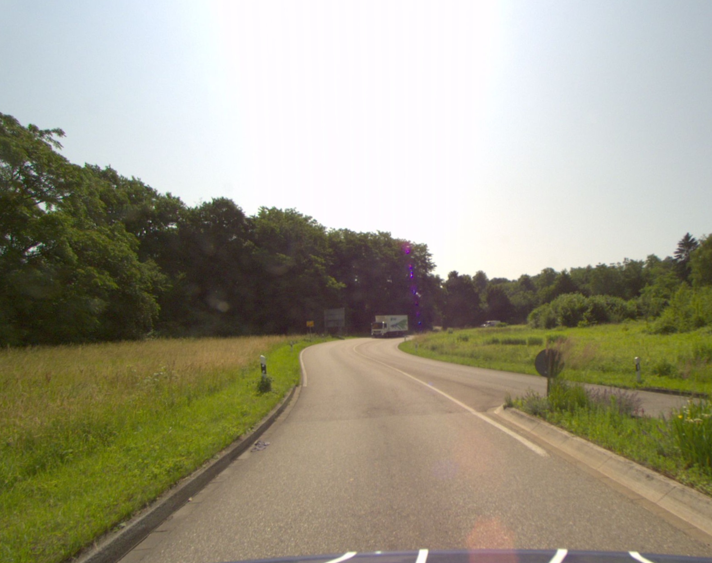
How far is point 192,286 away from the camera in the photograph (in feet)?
212

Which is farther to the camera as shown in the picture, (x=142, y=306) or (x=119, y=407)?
(x=142, y=306)

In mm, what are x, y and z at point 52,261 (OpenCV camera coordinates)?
(-23749, -1186, 38132)

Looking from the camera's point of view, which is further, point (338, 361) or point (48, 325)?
point (48, 325)

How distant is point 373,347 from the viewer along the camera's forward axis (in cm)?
4354

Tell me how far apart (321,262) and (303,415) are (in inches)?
2483

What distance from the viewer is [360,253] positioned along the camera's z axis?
80.3 meters

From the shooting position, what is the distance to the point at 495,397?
1083 cm

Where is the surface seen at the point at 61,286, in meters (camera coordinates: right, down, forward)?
(-21.85, 0.79, 35.67)

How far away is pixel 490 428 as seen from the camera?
6.93 metres

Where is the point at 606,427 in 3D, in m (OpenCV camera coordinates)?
(3.46, 1.97, 4.95)

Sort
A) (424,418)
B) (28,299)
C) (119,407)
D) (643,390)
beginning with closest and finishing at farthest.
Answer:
(119,407) → (424,418) → (643,390) → (28,299)

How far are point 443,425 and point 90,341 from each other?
4048 cm

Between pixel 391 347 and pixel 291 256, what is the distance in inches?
1211

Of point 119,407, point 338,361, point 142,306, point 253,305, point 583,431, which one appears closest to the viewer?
point 583,431

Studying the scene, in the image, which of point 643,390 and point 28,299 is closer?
point 643,390

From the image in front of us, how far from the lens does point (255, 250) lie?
69.6m

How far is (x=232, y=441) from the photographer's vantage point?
6.28 metres

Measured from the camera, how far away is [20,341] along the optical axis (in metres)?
33.9

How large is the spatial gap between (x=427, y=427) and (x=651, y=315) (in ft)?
205

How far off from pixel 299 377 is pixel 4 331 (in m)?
26.4

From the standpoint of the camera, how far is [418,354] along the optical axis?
33.0 m

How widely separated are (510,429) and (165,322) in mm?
53462
